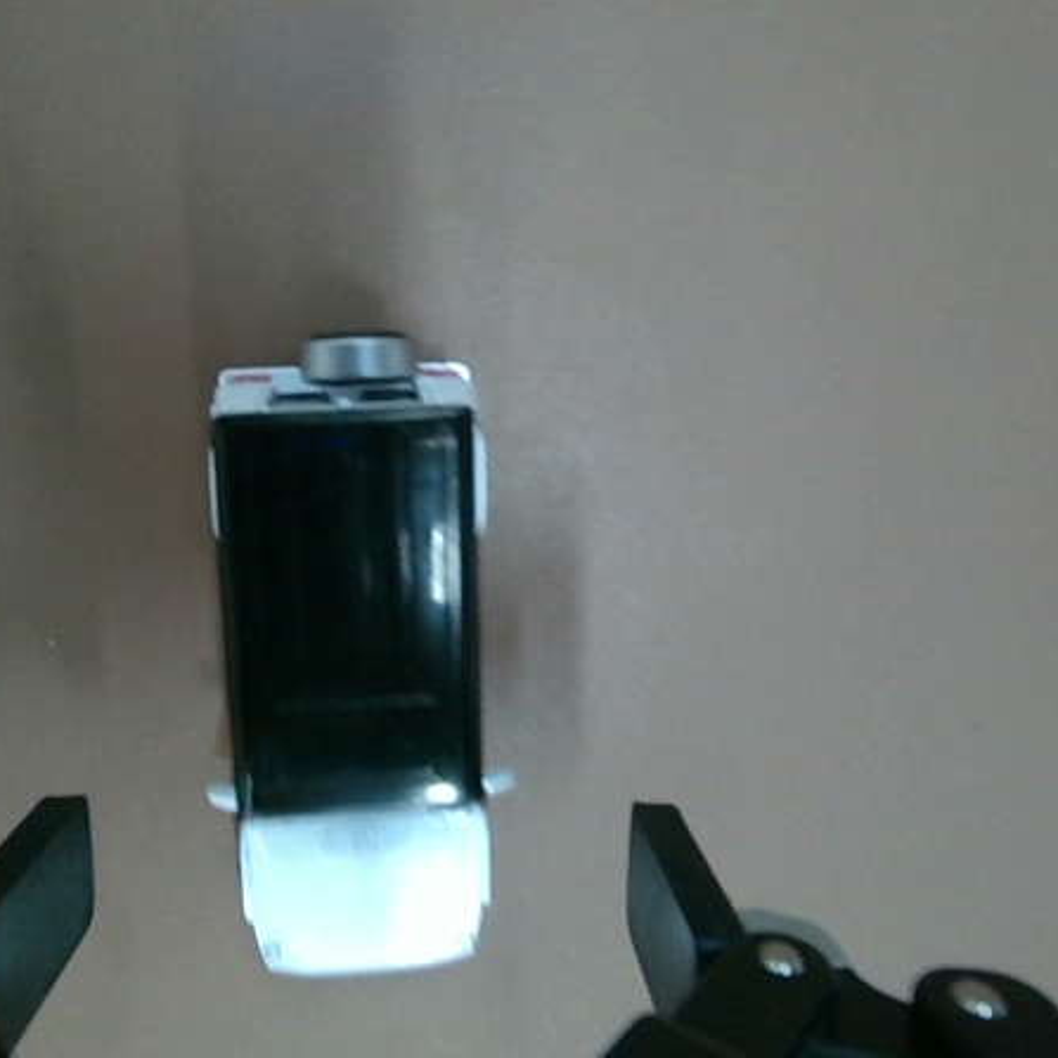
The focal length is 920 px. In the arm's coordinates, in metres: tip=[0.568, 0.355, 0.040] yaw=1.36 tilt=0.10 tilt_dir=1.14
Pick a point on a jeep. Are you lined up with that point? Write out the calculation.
Jeep: at (358, 680)
Going straight down, the gripper lands at: (369, 825)
Error right in the image ≈ -0.001 m
Error up in the image ≈ 0.028 m
Image right, in the arm's axes = (cos(yaw), sin(yaw)) = (cos(1.36), sin(1.36)) = (0.209, 0.978)
Image up, in the arm's axes = (-sin(yaw), cos(yaw)) = (-0.978, 0.209)
Move = error right × image right + error up × image up = -0.001 × (0.209, 0.978) + 0.028 × (-0.978, 0.209) = (-0.028, 0.005) m
Goal = tip + move = (0.568, 0.355) + (-0.028, 0.005) = (0.540, 0.360) m
Length of the move = √((-0.028)² + 0.005²) = 0.028 m
Lined up (within 0.02 m)? 0.028 ≥ 0.02, so no
